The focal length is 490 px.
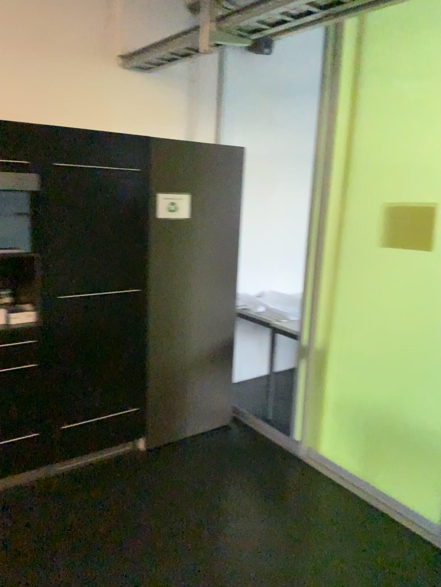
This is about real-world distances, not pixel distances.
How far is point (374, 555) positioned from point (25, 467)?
184 centimetres

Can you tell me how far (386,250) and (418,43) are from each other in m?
0.95

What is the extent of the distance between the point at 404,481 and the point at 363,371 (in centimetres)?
58

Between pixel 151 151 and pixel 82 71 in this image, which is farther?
pixel 82 71

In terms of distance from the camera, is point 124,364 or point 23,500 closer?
point 23,500

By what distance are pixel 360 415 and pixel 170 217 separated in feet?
5.06

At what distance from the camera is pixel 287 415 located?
3689 millimetres

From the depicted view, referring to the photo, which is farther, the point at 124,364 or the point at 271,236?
the point at 271,236

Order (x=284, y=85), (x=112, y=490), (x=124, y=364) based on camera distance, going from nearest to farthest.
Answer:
1. (x=112, y=490)
2. (x=124, y=364)
3. (x=284, y=85)

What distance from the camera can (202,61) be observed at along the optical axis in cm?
346

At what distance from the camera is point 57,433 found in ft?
8.80

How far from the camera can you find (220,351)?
3.31 meters

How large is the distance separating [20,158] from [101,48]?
114cm

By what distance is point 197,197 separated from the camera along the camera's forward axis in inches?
116

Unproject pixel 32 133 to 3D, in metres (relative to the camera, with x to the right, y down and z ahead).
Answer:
(-0.89, -0.73, 2.31)

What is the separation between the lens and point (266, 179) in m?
4.05

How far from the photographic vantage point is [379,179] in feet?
8.00

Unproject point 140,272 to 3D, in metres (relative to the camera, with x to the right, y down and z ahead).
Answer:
(-0.46, -0.08, 2.81)

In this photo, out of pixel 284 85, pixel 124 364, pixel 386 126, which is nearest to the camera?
pixel 386 126

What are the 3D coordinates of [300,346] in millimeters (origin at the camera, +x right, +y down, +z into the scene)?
(490, 357, 2932)

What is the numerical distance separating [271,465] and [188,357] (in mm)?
828

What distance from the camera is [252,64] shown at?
374cm

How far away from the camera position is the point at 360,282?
258 centimetres
